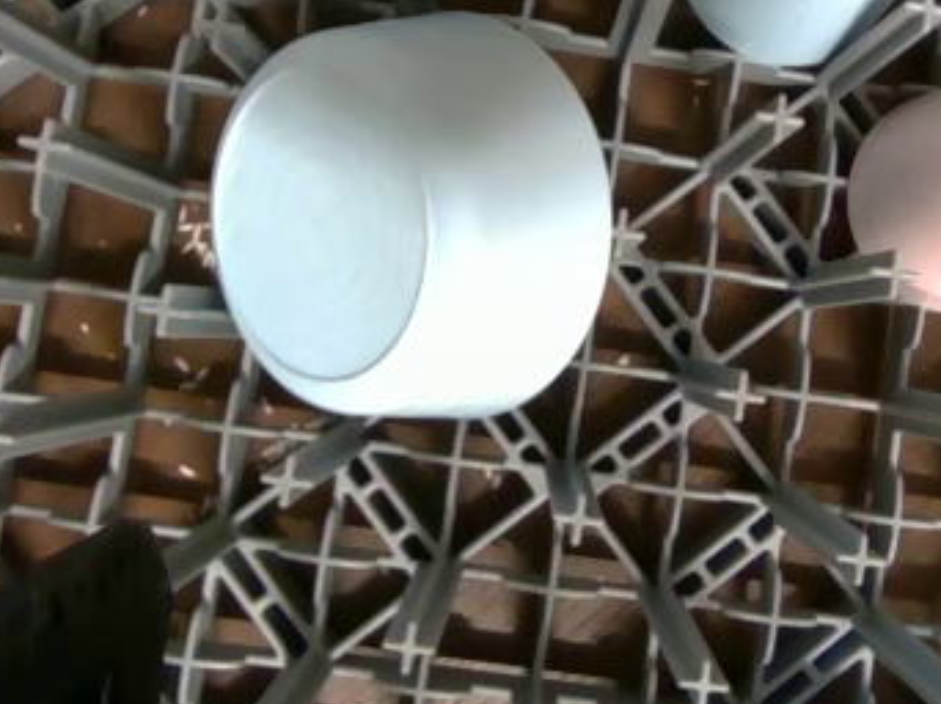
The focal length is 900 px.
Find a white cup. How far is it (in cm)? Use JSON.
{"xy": [411, 180], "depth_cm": 20.6}
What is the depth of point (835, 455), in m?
0.321
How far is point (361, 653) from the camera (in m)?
0.300
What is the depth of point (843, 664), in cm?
30.6
